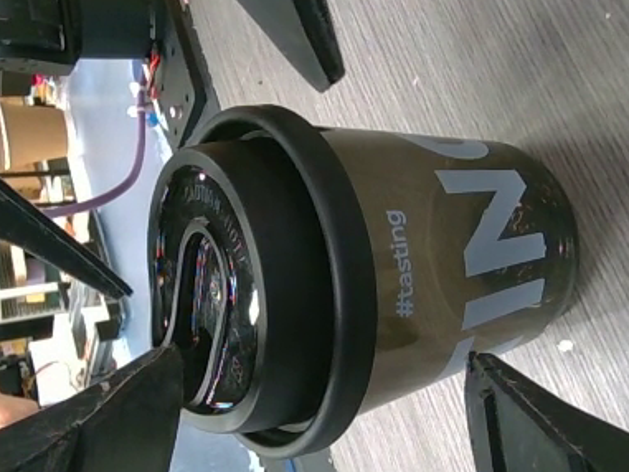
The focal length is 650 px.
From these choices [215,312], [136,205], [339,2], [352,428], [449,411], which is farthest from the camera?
[136,205]

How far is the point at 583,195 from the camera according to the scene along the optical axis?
18.8 cm

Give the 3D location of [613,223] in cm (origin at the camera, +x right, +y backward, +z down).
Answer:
(8.4, -18.0, -0.3)

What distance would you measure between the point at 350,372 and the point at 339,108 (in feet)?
0.623

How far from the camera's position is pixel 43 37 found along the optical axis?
43.9 cm

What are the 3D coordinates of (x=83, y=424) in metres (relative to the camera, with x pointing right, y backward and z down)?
(-0.034, -0.094, 0.028)

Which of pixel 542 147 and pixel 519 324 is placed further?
pixel 542 147

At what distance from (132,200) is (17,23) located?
0.261 m

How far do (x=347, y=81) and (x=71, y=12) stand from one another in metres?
0.262

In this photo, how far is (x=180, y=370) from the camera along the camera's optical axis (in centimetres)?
14.9

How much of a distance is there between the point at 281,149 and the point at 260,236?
2.6 cm

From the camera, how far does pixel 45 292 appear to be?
11.418 ft

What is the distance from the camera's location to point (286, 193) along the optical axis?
5.50 inches

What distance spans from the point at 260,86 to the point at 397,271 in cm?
25.9

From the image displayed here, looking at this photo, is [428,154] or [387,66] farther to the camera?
[387,66]

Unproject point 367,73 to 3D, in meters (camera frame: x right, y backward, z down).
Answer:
(0.022, -0.279, -0.068)

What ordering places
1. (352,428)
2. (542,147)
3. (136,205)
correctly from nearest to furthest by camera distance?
(542,147) < (352,428) < (136,205)

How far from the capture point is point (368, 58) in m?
0.278

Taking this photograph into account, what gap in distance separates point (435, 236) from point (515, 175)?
41 mm

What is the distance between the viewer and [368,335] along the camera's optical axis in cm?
13.3

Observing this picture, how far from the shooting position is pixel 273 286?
131 millimetres

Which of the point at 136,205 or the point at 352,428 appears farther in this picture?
the point at 136,205

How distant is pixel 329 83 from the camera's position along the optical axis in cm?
20.4
